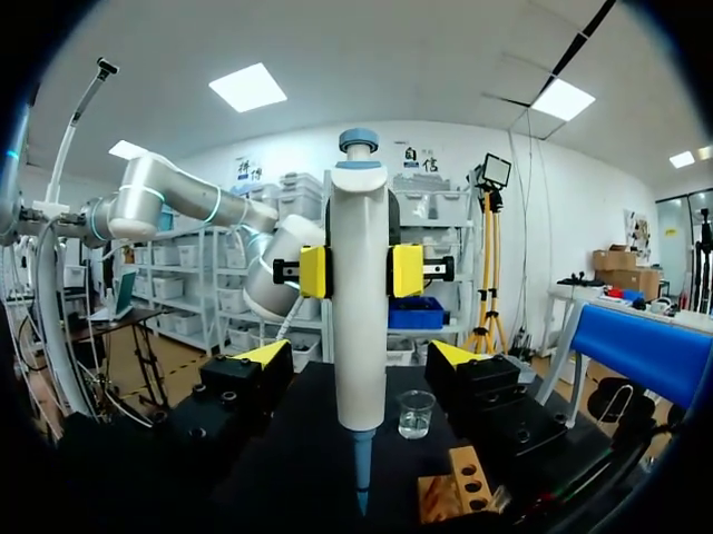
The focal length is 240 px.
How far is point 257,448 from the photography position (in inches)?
11.04

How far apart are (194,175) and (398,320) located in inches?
129.99

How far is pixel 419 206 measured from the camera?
178.8cm

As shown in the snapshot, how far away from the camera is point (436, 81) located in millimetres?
1575

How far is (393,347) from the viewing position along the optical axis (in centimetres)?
200.0

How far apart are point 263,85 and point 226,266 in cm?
183.9

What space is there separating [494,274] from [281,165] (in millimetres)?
2492

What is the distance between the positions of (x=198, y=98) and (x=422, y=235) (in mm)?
2657

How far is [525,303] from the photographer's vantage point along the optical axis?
209.9cm

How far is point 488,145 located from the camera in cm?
218.4

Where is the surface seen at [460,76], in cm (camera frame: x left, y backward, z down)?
(-85.6, -142.9, -158.9)

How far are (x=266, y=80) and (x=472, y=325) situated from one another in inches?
106.92

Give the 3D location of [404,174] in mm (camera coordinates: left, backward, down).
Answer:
(-449, -2293, -890)

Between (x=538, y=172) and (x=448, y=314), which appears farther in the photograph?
(x=538, y=172)

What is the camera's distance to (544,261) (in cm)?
212.2

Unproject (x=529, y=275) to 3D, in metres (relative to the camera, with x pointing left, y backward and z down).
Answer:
(-1.889, -2.146, 0.172)

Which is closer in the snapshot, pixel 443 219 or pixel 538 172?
pixel 443 219

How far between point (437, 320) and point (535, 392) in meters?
1.293

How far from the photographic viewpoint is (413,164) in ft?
7.492

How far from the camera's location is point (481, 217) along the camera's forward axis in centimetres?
160.8

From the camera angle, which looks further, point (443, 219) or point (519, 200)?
point (519, 200)
